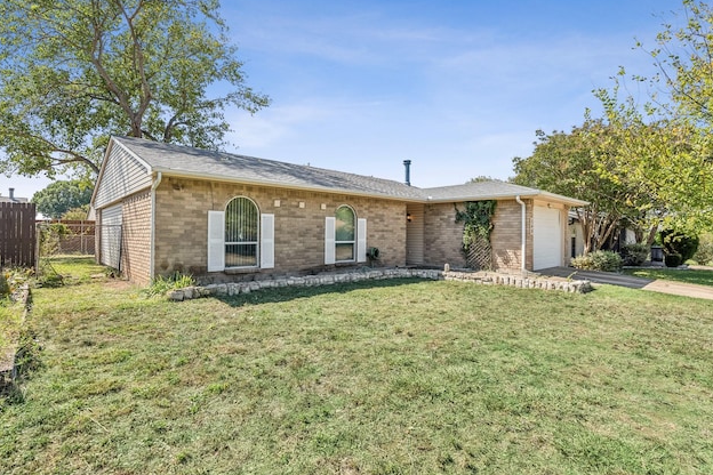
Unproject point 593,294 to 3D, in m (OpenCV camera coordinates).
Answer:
(5.77, 1.38, 8.72)

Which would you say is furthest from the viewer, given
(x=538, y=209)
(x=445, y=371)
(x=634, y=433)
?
(x=538, y=209)

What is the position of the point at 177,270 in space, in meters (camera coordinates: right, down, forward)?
(-4.30, 0.78, 8.50)

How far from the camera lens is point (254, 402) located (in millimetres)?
3180

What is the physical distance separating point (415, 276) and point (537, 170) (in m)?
10.5

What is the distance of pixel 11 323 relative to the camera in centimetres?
494

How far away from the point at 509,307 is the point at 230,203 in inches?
281

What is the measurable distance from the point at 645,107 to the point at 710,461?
9552mm

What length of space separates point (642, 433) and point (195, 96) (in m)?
24.1

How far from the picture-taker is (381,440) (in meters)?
2.66

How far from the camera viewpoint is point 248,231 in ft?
31.8

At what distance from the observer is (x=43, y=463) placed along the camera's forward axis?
233 cm

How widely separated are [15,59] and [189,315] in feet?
66.2

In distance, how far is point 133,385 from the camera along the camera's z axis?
11.4 ft

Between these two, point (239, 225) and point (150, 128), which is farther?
point (150, 128)

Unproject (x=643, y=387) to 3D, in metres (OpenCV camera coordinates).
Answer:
(2.94, 1.54, 3.68)

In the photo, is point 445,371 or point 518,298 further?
point 518,298

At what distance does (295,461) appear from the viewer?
2386mm

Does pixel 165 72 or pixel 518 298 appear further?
pixel 165 72

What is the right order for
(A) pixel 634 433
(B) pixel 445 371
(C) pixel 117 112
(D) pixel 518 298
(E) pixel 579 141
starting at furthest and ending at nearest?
1. (C) pixel 117 112
2. (E) pixel 579 141
3. (D) pixel 518 298
4. (B) pixel 445 371
5. (A) pixel 634 433

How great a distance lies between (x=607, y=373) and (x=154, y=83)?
2429cm

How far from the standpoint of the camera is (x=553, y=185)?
663 inches

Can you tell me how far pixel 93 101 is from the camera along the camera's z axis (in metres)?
19.6
